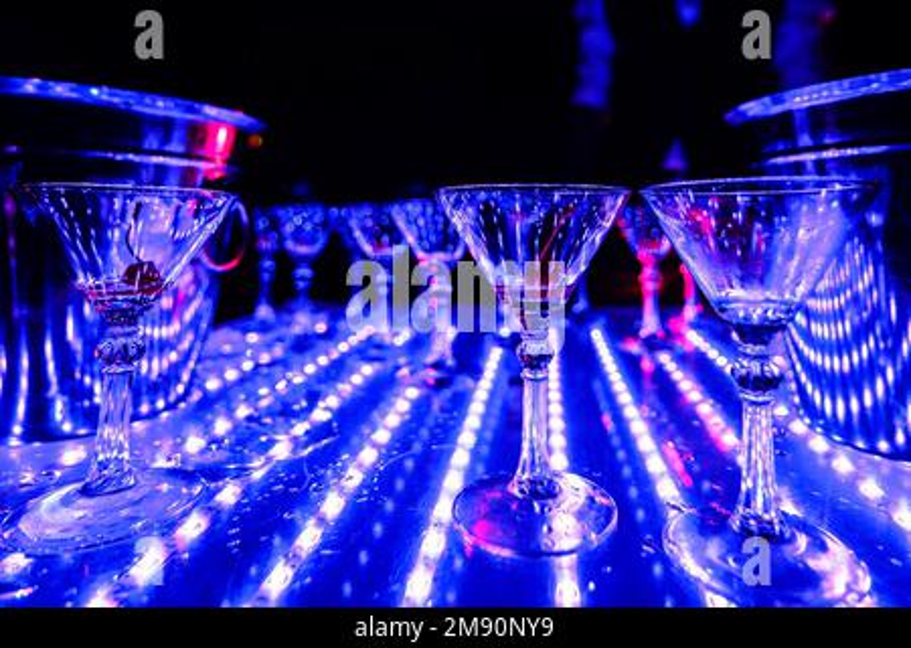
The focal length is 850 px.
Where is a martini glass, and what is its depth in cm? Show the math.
Location: (758, 302)
Edge pixels: (758, 181), (766, 602)
Apparent span = sqrt((766 - 758)^2 + (602 - 181)^2) = 421 px
Physical span ≈ 16.0 cm
Depth = focal length * physical span / apparent span = 850 * 16.0 / 421 = 32.3 cm
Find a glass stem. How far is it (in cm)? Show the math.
Location: (758, 444)
Edge pixels: (756, 345), (760, 535)
Apparent span = sqrt((760 - 756)^2 + (535 - 345)^2) = 190 px
Physical span ≈ 7.6 cm
Depth = focal length * physical span / apparent span = 850 * 7.6 / 190 = 34.0 cm
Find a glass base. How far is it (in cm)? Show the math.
Location: (770, 565)
Edge pixels: (665, 543), (869, 584)
Apparent span = sqrt((869 - 665)^2 + (584 - 543)^2) = 208 px
Physical span ≈ 7.7 cm
Depth = focal length * physical span / apparent span = 850 * 7.7 / 208 = 31.5 cm
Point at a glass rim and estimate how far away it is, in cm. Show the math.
Location: (760, 185)
Edge pixels: (640, 191), (877, 183)
Apparent span = sqrt((877 - 640)^2 + (191 - 183)^2) = 237 px
Physical span ≈ 9.1 cm
Depth = focal length * physical span / apparent span = 850 * 9.1 / 237 = 32.6 cm
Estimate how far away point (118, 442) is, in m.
0.39
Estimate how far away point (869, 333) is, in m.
0.39
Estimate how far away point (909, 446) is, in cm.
38.9
